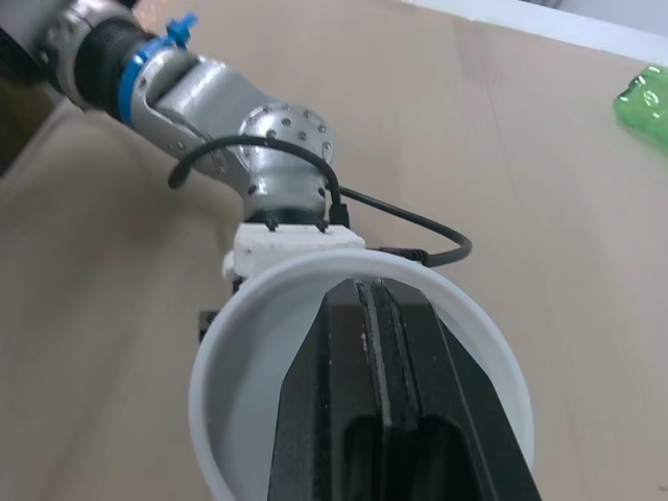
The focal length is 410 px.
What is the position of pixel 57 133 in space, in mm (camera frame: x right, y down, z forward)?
(-202, -87, 297)

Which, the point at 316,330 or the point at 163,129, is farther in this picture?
the point at 163,129

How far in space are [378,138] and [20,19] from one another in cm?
25.0

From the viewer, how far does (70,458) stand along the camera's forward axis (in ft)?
0.622

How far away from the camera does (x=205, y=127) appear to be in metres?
0.221

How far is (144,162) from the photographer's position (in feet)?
0.967

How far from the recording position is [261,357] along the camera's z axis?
0.092 metres

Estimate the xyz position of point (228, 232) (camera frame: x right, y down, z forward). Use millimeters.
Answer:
(-71, -13, 275)

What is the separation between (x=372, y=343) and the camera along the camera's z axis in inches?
2.56

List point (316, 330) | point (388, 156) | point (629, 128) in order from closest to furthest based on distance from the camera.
point (316, 330), point (388, 156), point (629, 128)

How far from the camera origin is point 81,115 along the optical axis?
12.18 inches

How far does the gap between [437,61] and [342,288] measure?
0.445 m

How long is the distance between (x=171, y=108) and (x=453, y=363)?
0.690 ft

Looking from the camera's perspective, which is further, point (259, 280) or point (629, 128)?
point (629, 128)

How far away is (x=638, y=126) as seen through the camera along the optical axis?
448 mm

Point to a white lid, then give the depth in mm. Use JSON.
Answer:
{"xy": [251, 387], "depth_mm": 90}

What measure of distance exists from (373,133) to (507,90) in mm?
192

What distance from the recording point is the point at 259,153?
0.698 feet
